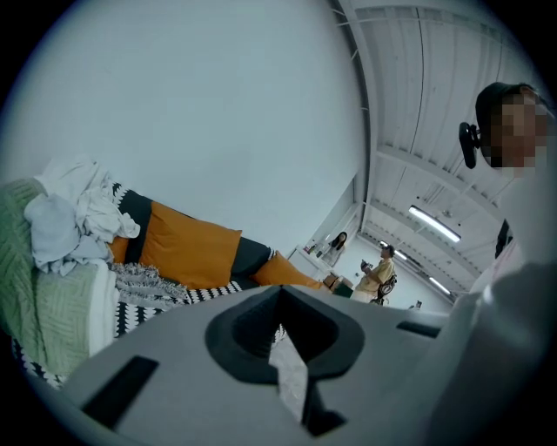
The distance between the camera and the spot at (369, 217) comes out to 325.1 cm.
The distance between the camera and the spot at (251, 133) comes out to 57.0 cm.
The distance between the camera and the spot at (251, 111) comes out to 50.6 cm.
